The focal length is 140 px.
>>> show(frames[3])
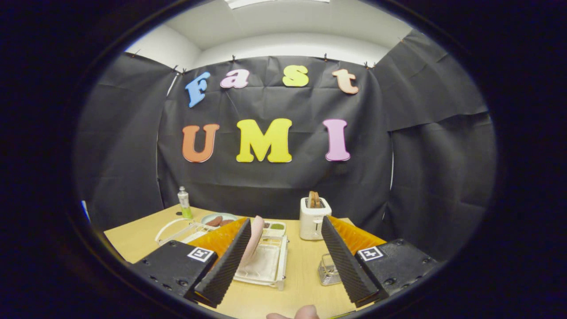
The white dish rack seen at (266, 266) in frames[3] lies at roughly 32.3 cm from the camera.
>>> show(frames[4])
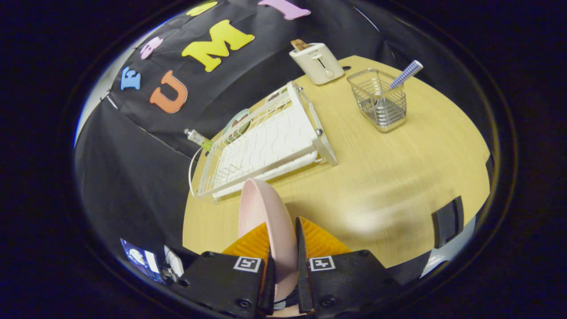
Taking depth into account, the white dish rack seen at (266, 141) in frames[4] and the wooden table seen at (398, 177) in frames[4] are 34.3 cm apart.
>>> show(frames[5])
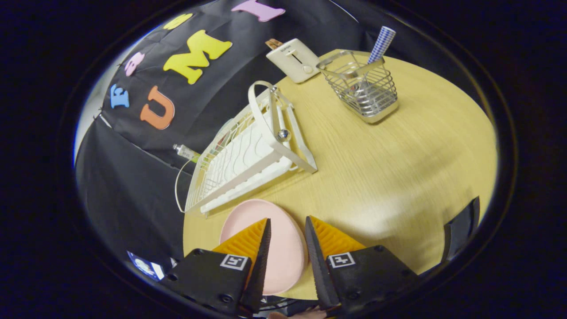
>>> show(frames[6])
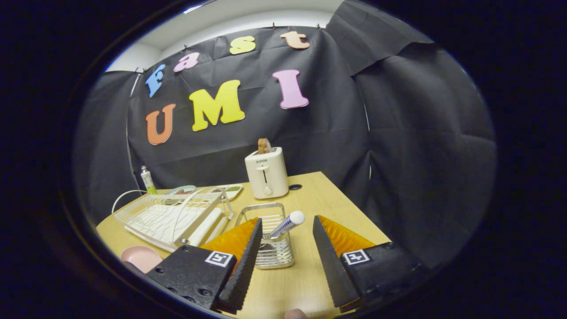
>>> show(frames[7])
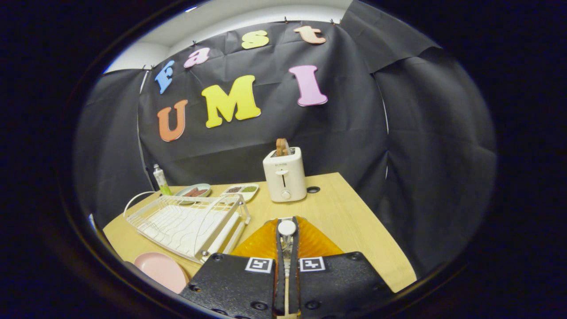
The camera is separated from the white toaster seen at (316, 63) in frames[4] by 32.7 cm.
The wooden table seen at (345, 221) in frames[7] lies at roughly 29.8 cm from the camera.
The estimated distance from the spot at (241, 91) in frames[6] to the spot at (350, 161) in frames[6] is 78.8 cm.
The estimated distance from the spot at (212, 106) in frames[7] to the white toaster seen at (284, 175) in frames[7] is 66.1 cm.
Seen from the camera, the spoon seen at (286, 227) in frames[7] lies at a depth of 11.3 cm.
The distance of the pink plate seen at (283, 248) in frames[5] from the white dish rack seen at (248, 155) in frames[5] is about 27.2 cm.
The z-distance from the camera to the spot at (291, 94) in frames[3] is 85.8 cm.
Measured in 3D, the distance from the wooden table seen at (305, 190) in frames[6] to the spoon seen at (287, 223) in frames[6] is 37.0 cm.
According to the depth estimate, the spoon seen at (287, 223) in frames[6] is 11.4 cm from the camera.
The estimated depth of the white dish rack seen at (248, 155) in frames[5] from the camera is 36.0 cm.
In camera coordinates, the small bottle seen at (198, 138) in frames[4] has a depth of 59.7 cm.
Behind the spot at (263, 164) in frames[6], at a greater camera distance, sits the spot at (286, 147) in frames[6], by 34.2 cm.
